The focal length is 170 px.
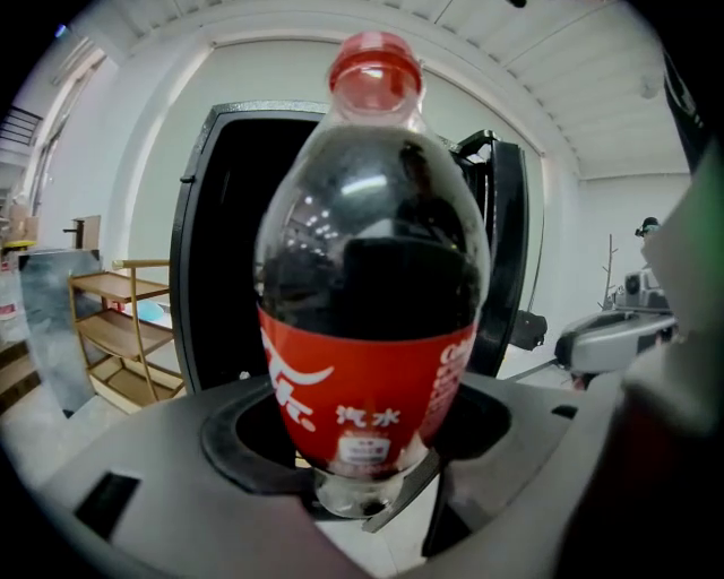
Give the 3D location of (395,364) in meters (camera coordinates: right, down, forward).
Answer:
(0.011, 0.026, 0.054)

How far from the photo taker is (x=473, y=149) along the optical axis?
0.173 m

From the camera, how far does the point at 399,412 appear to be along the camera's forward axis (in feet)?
0.196

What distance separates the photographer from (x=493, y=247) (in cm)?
16.9

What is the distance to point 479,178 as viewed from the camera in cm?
17.6

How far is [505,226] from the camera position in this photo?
0.161 m

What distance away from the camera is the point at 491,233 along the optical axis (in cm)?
16.9

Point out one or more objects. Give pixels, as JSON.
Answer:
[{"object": "cola bottle", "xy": [371, 282]}]

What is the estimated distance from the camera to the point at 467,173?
18.0 cm

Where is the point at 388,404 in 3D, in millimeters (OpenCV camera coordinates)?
(10, 45, 58)

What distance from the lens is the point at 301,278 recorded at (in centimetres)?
5.5
